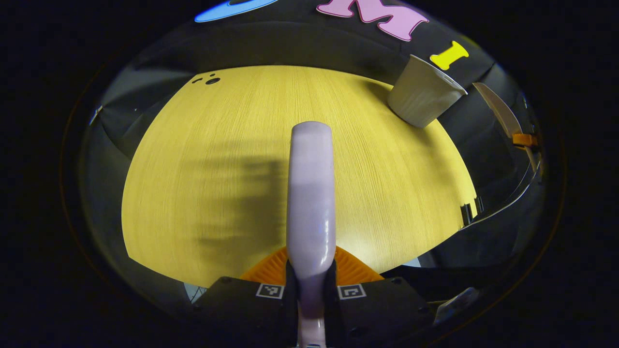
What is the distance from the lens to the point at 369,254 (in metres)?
0.202

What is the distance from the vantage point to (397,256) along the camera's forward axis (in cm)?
20.6

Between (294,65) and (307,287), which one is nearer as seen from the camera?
(307,287)

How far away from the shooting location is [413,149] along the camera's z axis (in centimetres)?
33.4

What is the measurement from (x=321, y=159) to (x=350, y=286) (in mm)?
108

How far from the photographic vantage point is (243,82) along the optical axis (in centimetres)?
32.9

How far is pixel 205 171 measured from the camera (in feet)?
0.695

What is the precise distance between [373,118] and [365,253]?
0.351 metres

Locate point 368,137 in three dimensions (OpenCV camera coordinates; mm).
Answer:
(128, -99, 309)

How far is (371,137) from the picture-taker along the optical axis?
0.314m

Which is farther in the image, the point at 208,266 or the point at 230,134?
the point at 230,134

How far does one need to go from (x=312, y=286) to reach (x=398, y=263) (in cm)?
20.6

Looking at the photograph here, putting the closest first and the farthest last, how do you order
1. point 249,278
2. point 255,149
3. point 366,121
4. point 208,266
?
1. point 249,278
2. point 208,266
3. point 255,149
4. point 366,121

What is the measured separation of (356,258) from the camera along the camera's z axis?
0.109 meters

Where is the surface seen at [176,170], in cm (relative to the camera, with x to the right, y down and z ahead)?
(-23.6, -1.4, 19.9)

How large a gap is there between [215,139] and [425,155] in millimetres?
507

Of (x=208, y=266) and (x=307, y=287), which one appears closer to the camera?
(x=307, y=287)

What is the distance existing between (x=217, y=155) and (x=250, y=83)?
0.275 m

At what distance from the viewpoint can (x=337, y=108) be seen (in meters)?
0.335

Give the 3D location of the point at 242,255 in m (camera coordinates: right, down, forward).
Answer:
(-0.092, 0.121, 0.172)

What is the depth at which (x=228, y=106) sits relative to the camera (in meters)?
0.280

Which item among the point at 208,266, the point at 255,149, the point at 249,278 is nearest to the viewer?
the point at 249,278

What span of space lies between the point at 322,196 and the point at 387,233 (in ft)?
0.611
